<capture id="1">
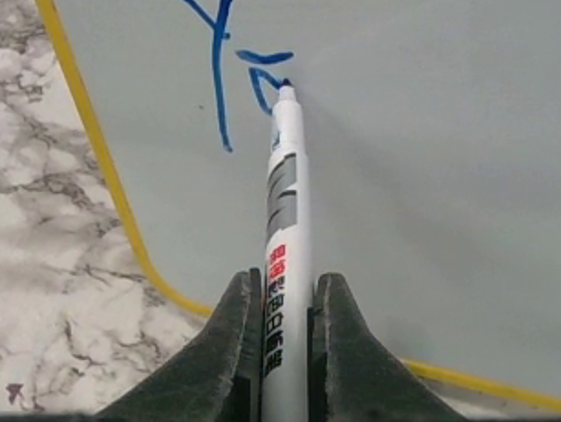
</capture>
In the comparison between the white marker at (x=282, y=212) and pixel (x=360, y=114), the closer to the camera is the white marker at (x=282, y=212).
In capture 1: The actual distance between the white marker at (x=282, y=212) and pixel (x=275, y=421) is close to 6 centimeters.
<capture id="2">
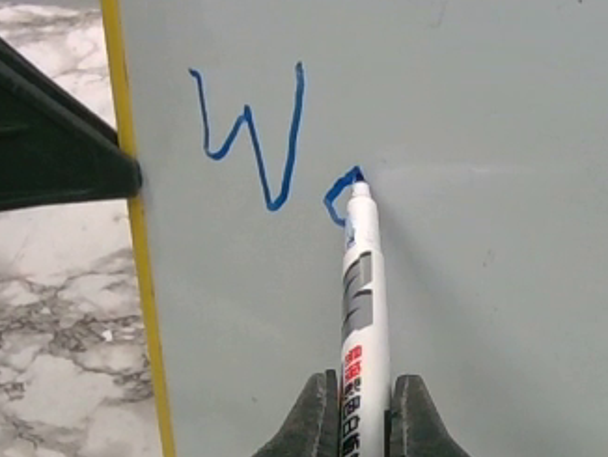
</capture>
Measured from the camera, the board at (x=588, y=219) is 16 centimeters away.
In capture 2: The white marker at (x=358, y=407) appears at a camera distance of 13 centimeters.
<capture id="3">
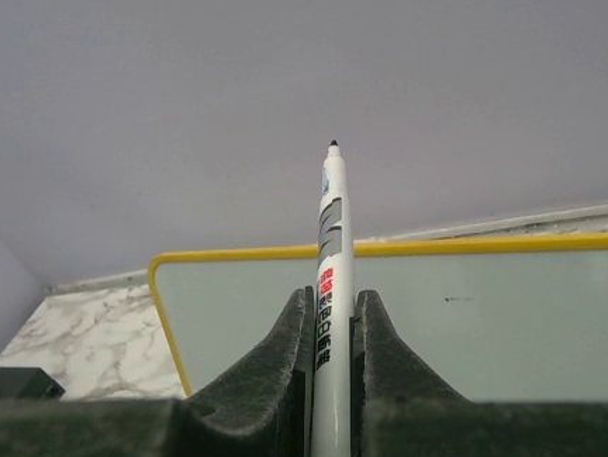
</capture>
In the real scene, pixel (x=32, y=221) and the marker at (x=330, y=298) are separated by 91 centimeters, point to point.
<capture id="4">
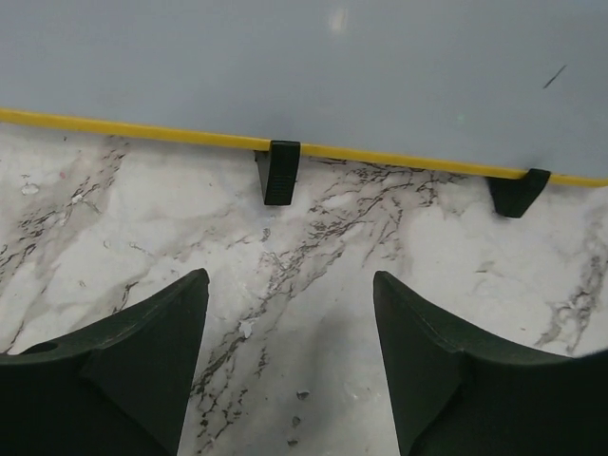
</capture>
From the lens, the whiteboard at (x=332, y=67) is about 15 centimeters away.
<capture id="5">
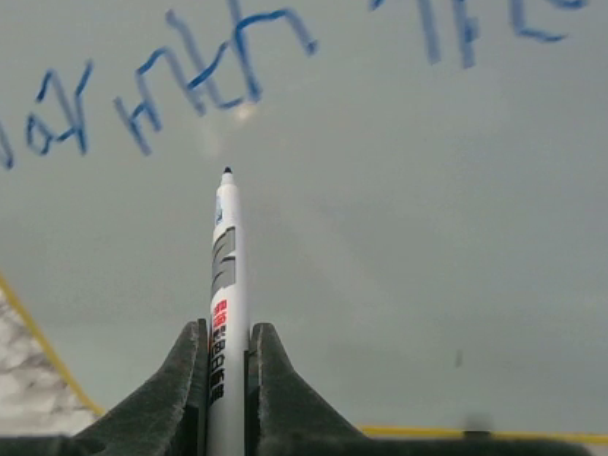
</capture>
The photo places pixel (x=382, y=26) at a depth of 19 centimeters.
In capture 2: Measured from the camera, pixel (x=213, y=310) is 25 centimeters away.
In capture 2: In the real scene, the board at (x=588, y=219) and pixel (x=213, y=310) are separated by 14 centimeters, point to point.
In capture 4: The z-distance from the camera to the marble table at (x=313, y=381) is 16 centimeters.
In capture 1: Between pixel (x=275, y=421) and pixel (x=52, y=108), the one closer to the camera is pixel (x=275, y=421).
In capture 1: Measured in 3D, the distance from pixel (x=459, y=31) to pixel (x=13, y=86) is 32 centimeters.
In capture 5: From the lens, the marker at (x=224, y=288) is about 15 centimeters away.
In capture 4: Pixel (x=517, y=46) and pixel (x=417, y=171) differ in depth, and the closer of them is pixel (x=517, y=46).
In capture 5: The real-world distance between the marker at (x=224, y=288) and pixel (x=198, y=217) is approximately 11 centimeters.
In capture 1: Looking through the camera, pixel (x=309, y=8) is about 18 centimeters away.
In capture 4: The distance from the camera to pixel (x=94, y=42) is 13 centimeters.
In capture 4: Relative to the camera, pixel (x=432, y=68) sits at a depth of 15 centimeters.
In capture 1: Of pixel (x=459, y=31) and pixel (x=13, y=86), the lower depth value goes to pixel (x=459, y=31).
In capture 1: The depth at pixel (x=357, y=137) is 20 centimeters.
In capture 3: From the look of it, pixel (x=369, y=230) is 77 centimeters from the camera.
